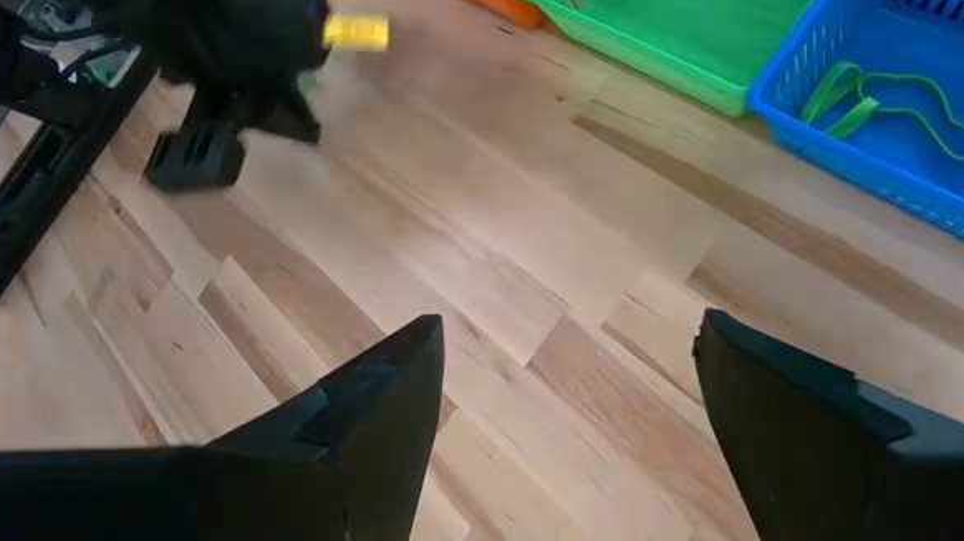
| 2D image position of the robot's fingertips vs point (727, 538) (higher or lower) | higher |
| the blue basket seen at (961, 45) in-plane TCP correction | right: 20 cm / up: 6 cm |
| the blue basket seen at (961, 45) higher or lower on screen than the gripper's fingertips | higher |
